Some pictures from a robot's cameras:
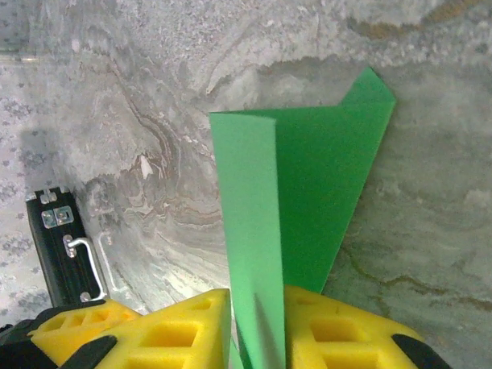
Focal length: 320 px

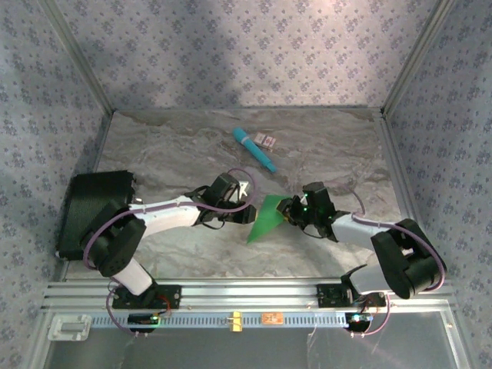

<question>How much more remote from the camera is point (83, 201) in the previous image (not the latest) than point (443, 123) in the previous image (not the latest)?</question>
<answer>Approx. 15.9 in.</answer>
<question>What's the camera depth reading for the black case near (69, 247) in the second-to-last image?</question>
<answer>Approx. 19.5 in.</answer>
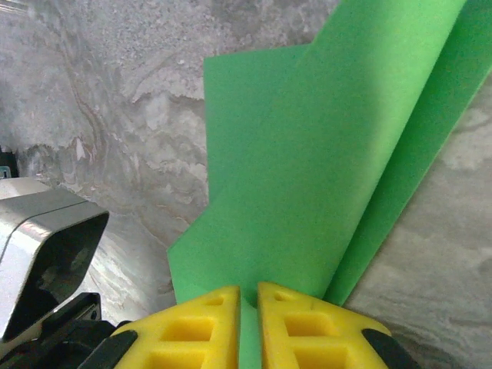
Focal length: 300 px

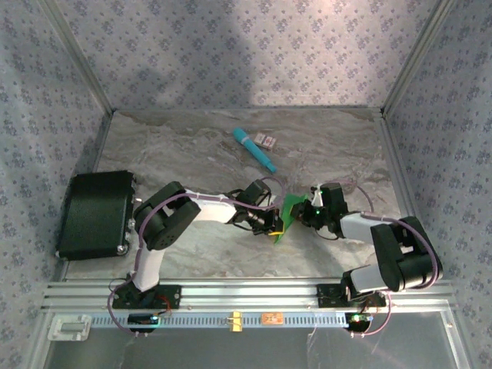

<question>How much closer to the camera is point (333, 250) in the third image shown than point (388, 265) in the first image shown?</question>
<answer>0.8 in.</answer>
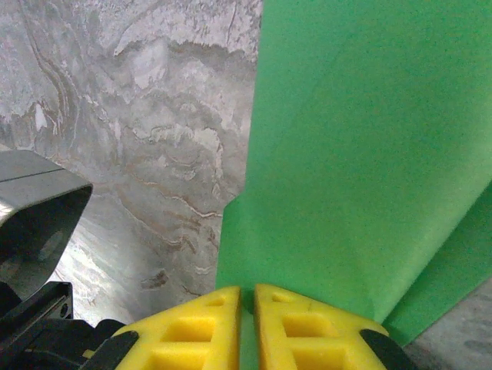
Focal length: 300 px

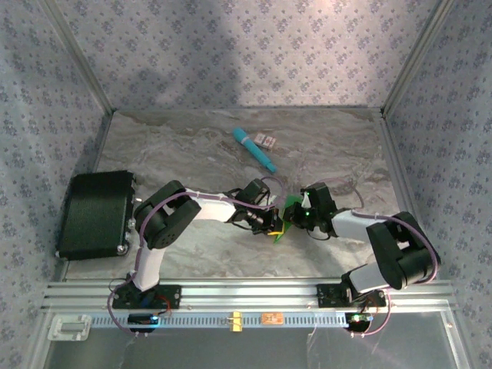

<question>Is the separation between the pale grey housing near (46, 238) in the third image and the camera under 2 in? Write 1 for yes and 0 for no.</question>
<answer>0</answer>
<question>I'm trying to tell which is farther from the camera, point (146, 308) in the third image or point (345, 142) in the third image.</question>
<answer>Point (146, 308) in the third image.</answer>
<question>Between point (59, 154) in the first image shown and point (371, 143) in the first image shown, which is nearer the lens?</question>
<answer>Point (371, 143) in the first image shown.</answer>
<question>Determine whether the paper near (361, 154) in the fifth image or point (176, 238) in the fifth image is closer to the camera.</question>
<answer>The paper near (361, 154) in the fifth image.</answer>
